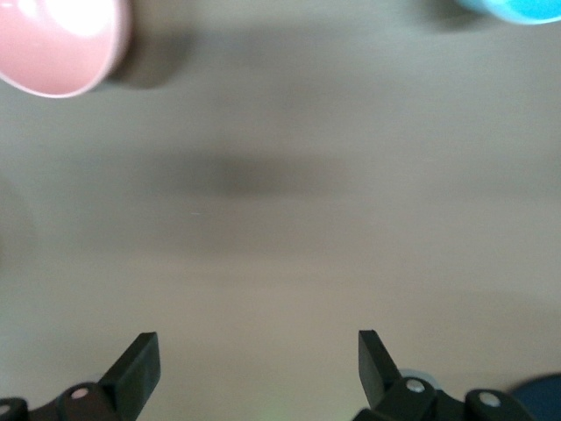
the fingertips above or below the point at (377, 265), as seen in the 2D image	Below.
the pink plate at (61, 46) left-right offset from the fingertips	Left by 18.4 cm.
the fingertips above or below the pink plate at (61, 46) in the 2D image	Below.
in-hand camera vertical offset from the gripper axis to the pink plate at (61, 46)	Up by 19.0 cm.
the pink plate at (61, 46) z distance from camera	29.9 cm.
